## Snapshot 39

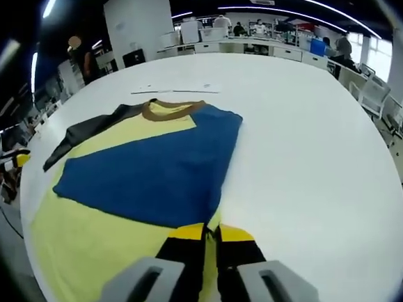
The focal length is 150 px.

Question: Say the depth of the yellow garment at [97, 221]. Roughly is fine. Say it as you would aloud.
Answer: Twelve centimetres.

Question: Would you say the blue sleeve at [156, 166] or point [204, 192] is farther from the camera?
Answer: The blue sleeve at [156, 166].

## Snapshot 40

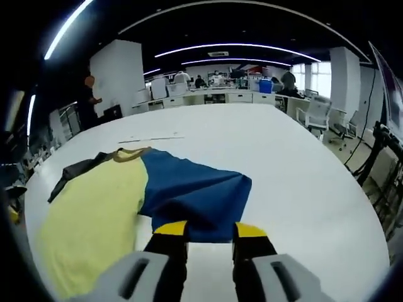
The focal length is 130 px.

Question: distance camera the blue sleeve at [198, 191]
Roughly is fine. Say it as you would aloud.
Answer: Eighteen centimetres.

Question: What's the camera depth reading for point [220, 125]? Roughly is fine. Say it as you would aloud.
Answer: Forty-eight centimetres.

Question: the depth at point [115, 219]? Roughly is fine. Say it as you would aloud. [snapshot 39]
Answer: Twelve centimetres.

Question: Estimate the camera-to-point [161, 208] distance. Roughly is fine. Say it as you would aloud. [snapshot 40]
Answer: Sixteen centimetres.

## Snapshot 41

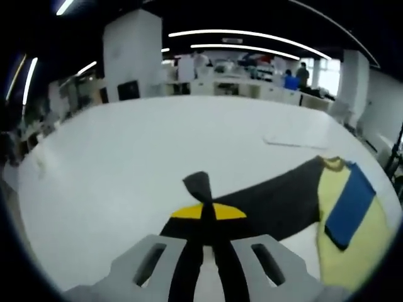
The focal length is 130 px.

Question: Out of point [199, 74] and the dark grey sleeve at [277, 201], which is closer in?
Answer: The dark grey sleeve at [277, 201].

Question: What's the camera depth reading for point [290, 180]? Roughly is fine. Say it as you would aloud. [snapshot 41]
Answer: Twenty-four centimetres.

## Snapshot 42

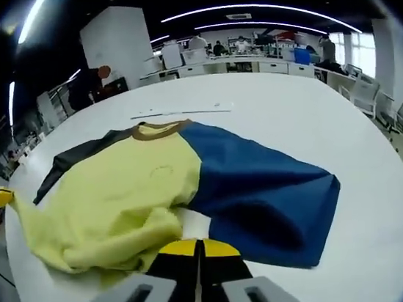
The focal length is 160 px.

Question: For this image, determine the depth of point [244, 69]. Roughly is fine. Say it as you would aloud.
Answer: Four hundred fourteen centimetres.

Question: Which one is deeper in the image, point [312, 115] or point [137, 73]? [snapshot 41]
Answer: Point [137, 73].

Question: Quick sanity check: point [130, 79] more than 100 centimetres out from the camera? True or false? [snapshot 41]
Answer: True.

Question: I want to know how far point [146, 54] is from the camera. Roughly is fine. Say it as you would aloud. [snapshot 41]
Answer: Two hundred ten centimetres.

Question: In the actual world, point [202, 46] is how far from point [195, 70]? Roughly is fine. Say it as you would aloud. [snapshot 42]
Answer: Two hundred thirty-two centimetres.

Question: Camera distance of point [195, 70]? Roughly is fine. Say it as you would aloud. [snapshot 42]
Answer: Two hundred four centimetres.

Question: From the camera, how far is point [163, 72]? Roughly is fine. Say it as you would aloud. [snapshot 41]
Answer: One hundred ninety-nine centimetres.

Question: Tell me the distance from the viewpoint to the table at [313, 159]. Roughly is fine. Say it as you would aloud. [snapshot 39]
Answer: Fifteen centimetres.

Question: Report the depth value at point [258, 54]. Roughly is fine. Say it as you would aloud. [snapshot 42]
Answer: Four hundred thirty-five centimetres.

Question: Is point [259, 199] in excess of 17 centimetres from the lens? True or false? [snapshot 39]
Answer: False.

